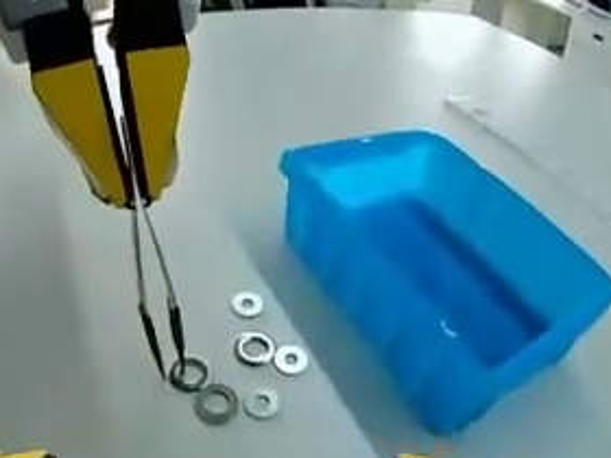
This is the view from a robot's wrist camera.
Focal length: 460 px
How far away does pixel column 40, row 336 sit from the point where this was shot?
196 mm

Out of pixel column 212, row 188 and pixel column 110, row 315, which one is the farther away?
Pixel column 212, row 188

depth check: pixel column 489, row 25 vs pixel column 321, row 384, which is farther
Pixel column 489, row 25

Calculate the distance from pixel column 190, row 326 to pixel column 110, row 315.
42 mm

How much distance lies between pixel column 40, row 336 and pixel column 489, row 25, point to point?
1149 mm

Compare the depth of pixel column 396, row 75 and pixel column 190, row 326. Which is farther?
Pixel column 396, row 75

